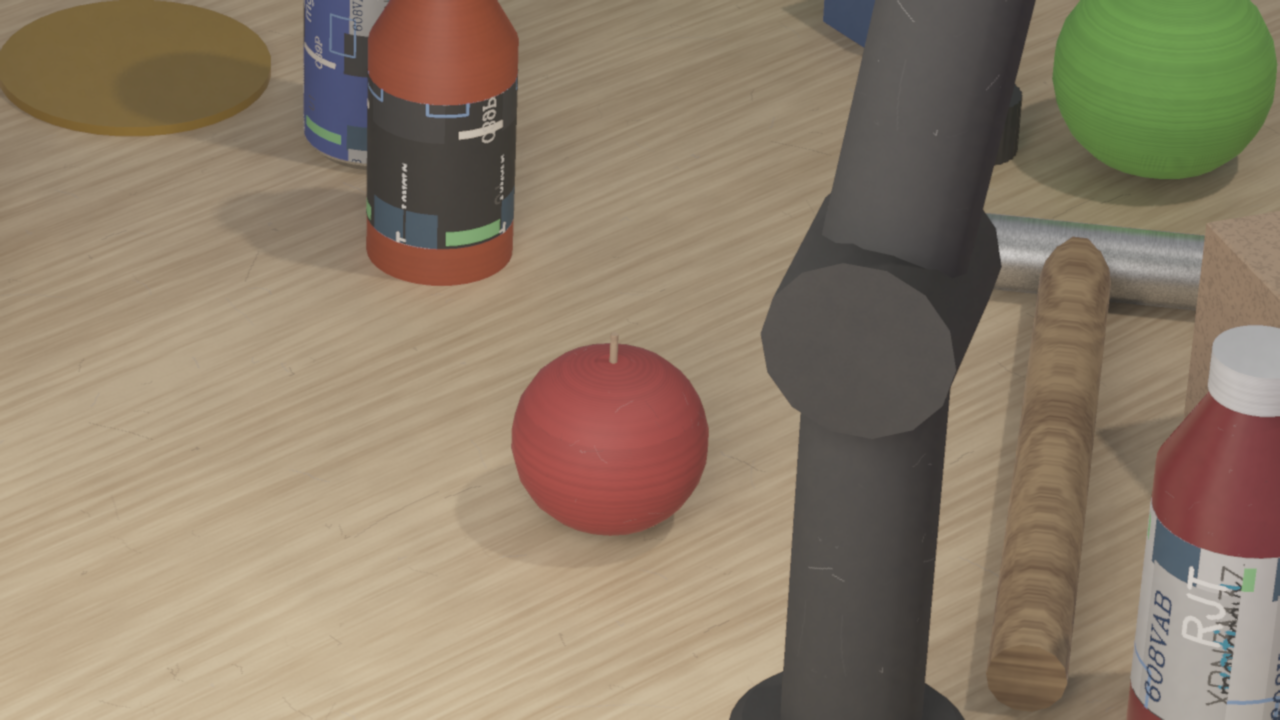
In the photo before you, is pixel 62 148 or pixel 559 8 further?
pixel 559 8

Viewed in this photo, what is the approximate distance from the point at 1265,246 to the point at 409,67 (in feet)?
0.991

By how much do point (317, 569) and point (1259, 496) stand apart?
1.024 ft

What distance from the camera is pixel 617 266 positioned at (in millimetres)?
1662

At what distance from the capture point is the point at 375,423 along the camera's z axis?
1566mm

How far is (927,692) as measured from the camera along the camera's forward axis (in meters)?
1.385

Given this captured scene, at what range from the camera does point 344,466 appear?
5.061 feet

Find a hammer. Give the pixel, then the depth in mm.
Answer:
[1064,425], 1534 mm

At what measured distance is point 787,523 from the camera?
4.999 feet

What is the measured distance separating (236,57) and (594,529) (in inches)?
14.05

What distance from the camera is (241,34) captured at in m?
1.793

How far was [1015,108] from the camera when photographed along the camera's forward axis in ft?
5.672

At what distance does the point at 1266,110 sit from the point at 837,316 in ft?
1.588

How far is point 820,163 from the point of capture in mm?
1732

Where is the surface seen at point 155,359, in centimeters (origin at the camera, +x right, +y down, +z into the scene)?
(-16.6, 0.0, 159.5)

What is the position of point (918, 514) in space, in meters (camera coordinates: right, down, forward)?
(0.078, 0.043, 1.313)

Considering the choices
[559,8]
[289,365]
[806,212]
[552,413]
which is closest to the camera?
[552,413]

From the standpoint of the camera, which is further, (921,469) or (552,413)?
(552,413)
